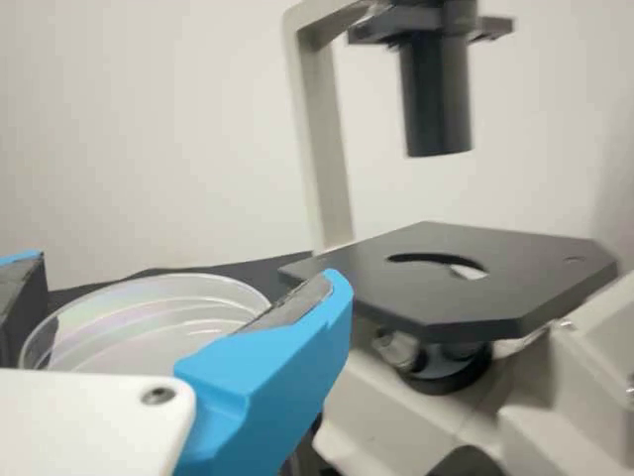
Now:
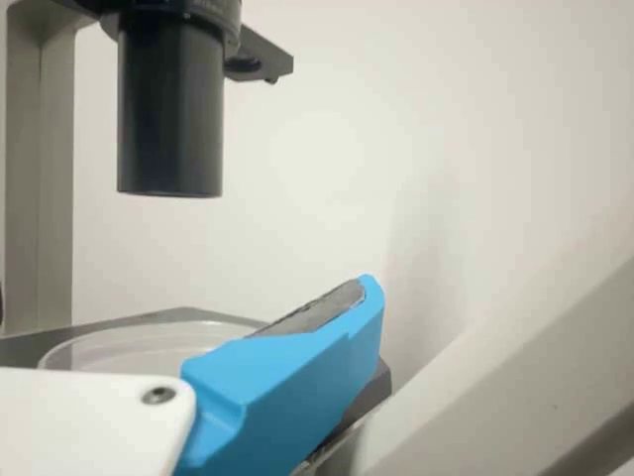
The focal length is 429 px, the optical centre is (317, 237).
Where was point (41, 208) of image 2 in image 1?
[335, 218]
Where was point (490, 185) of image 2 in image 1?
out of view
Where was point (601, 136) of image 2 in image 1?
out of view
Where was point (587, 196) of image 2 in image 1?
out of view
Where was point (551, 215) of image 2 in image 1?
out of view
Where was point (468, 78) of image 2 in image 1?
out of view
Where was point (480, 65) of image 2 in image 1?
out of view
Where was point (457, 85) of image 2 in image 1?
out of view
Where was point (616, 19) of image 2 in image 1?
out of view
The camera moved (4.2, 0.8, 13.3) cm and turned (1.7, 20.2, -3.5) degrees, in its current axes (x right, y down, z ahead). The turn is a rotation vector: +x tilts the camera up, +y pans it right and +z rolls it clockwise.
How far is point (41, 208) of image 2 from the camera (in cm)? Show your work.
Same point in image 1: (335, 218)
Lens distortion: small
Corrected for the turn = (335, 218) rotated by (-1.7, -20.2, 3.5) degrees = (180, 227)
Shift in x = 180 − 41 = 139 px
Pixels from centre = 180 − 317 = -137 px
Depth = (focal length × move right − pixels from centre × move ahead) / shift = (429 × 4.2 − (-137) × 13.3) / 139 = (1801.8 − (-1822.1)) / 139 = 3623.9 / 139 = 26.1 cm
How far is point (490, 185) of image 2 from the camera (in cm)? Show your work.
Same point in image 1: out of view, so can't triangulate
Depth by eye ≈ 36.4 cm
